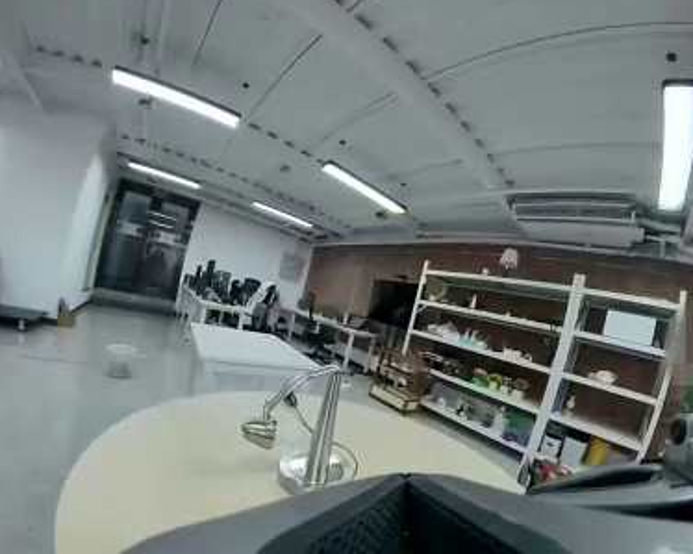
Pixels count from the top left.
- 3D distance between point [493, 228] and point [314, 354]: 3.7 metres
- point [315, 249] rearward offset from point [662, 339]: 5.6 metres
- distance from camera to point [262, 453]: 0.6 metres
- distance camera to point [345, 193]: 4.9 metres
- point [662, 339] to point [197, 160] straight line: 7.1 metres
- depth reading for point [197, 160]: 4.9 metres
